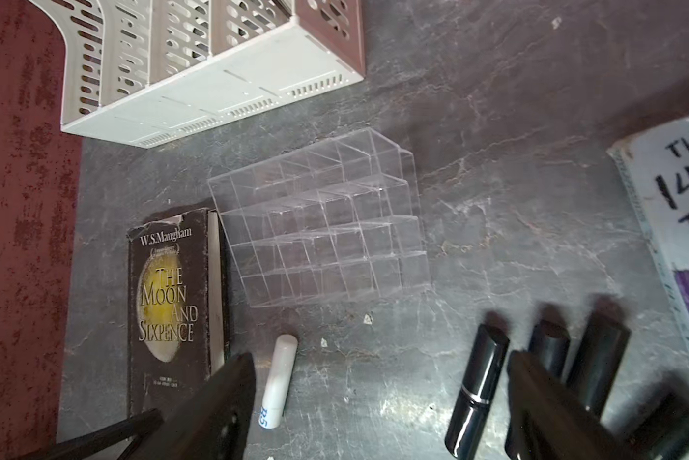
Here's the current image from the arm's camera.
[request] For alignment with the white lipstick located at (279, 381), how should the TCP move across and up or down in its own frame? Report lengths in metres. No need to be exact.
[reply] 0.08 metres left, 0.18 metres down
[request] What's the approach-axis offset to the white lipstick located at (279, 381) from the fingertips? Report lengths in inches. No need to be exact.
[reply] 5 inches
